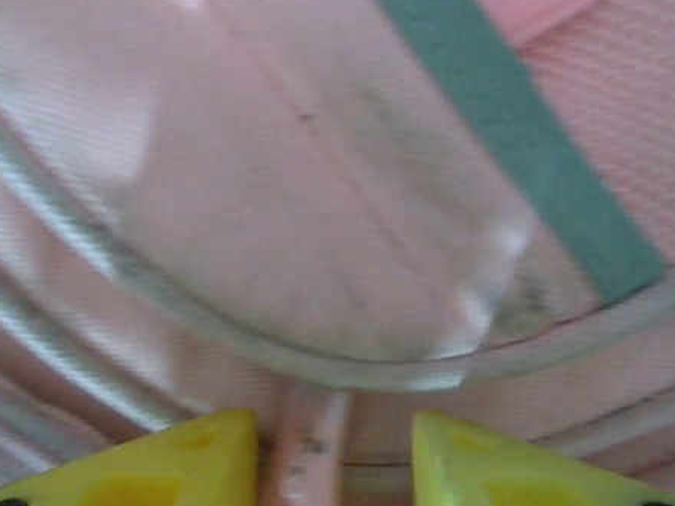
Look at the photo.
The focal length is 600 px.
Prompt: Depth of the surface at (555,199) from the viewer?
Response: 8.8 cm

Prompt: Depth of the surface at (593,310) from the viewer?
Response: 9.0 cm

Prompt: Depth of the surface at (548,215) from the viewer?
Response: 8.8 cm

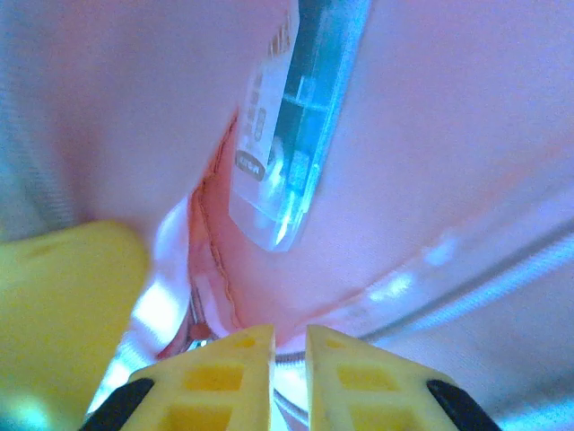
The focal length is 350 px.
Prompt: Depth of the surface at (196,354) from the viewer?
Response: 7.4 cm

Prompt: Depth of the surface at (257,376) from the viewer?
Response: 6.6 cm

Prompt: Depth of the surface at (335,412) from the viewer?
Response: 5.5 cm

